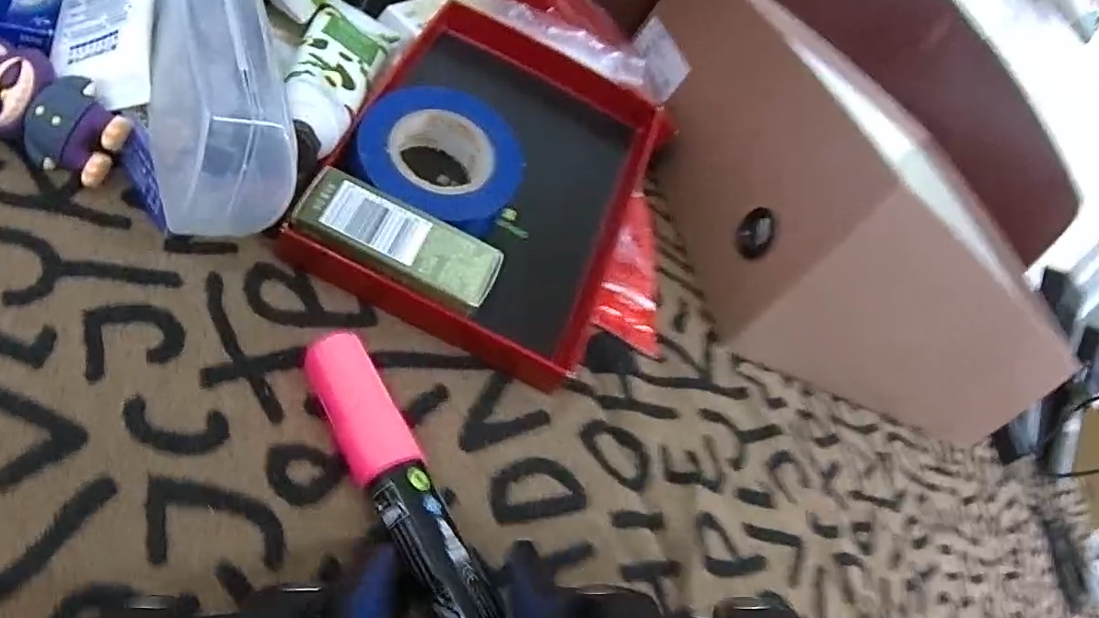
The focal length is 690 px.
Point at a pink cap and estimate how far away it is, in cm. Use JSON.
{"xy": [388, 457], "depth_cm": 16.5}
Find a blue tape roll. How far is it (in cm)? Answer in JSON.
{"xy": [439, 158], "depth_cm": 22.8}
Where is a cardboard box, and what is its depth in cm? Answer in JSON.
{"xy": [839, 204], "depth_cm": 24.8}
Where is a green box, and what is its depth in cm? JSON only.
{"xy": [398, 236], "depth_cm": 20.1}
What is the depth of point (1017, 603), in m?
0.34
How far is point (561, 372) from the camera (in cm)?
21.3
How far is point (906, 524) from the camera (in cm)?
30.2
